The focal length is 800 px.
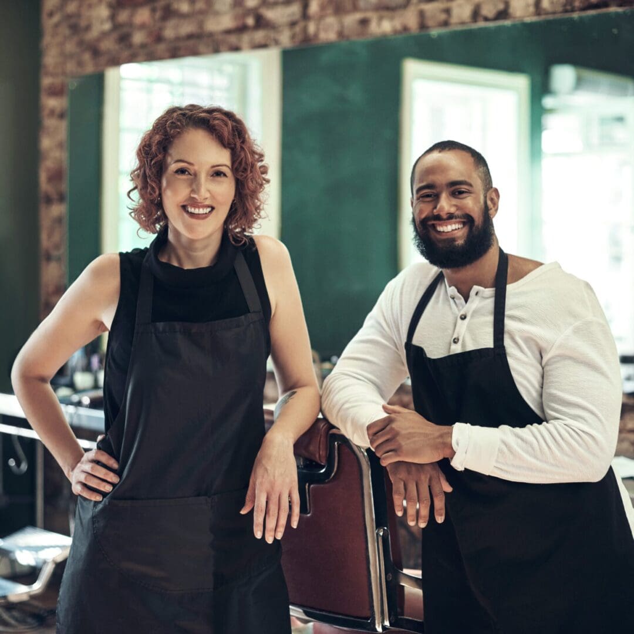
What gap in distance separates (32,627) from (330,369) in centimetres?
163

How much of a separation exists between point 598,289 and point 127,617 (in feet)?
6.95

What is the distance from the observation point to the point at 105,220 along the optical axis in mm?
4102

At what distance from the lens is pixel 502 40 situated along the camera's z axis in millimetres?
3102

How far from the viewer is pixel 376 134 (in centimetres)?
335

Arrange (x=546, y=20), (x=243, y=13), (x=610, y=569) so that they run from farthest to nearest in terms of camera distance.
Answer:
1. (x=243, y=13)
2. (x=546, y=20)
3. (x=610, y=569)

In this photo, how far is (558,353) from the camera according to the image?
155 centimetres

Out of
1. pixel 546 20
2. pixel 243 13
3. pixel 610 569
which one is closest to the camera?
pixel 610 569

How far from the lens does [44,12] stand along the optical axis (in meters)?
4.31

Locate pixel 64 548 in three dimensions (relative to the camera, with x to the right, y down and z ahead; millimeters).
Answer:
(-1020, 935, 3229)

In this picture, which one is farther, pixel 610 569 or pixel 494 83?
pixel 494 83

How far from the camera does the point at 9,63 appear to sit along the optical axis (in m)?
4.20

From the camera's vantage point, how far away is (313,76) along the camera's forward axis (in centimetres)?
350

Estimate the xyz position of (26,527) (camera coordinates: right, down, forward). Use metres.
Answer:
(-1.42, 1.03, 3.90)

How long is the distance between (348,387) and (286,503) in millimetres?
346

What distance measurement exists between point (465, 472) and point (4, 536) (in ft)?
11.1

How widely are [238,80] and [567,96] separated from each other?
154 cm

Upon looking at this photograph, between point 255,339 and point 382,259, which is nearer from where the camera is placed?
point 255,339

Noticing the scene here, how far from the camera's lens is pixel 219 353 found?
5.23 ft

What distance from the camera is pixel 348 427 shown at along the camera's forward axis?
1.71 metres

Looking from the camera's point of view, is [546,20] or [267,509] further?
[546,20]

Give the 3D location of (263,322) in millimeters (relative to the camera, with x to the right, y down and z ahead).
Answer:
(-111, 12, 1656)

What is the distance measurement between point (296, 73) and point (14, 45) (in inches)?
66.0
